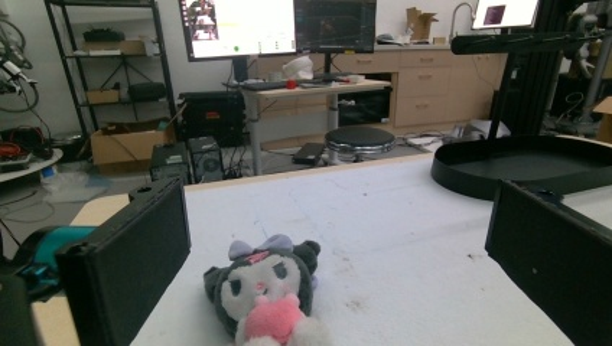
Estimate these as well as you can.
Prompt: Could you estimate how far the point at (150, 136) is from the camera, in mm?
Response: 2222 mm.

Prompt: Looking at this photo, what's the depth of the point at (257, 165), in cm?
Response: 193.5 cm.

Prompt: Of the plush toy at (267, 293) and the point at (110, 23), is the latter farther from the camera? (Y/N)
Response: Y.

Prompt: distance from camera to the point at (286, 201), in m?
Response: 0.401 m.

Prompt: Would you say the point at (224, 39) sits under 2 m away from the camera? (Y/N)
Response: Y.

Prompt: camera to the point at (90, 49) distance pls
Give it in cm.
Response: 247.8 cm.

